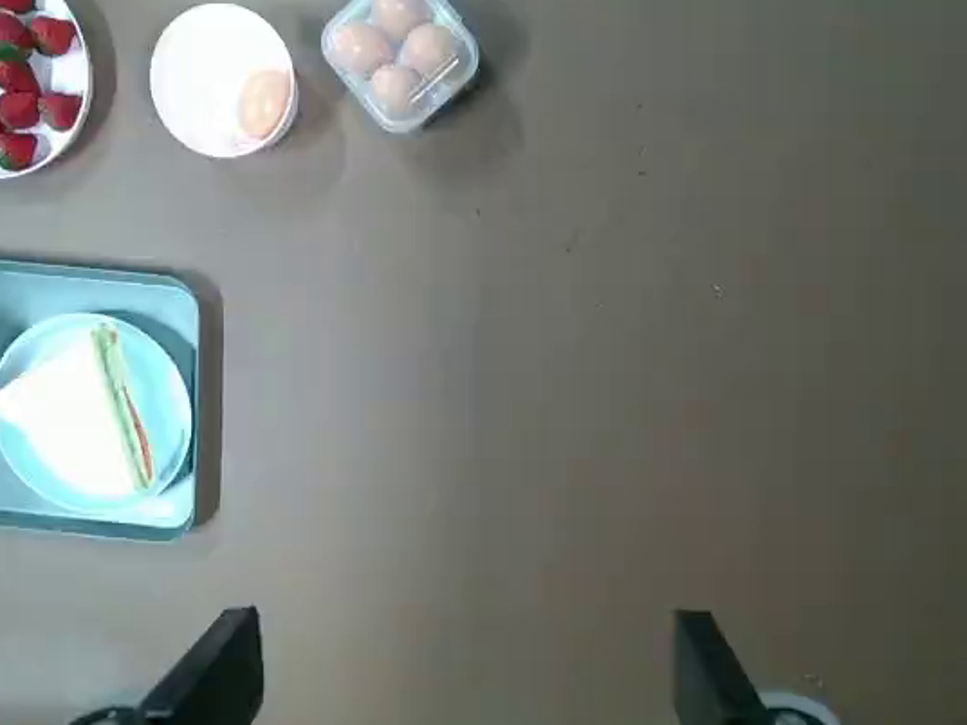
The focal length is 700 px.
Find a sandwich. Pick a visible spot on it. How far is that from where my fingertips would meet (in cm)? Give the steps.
Where the fingertips would meet: pixel (472, 619), depth ≈ 15.6 cm
Sandwich: pixel (73, 406), depth ≈ 58.9 cm
Ahead = object depth - fingertip depth = 58.9 - 15.6 = 43.3 cm
Right of the fingertips ≈ -36.4 cm
Down from the fingertips ≈ -2.7 cm
Straight-line distance = sqrt(ahead^2 + right^2 + down^2) = sqrt(43.3^2 + (-36.4)^2 + (-2.7)^2) = 56.6 cm
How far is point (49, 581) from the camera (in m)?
0.679
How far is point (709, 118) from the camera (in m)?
0.590
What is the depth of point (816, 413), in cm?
62.4
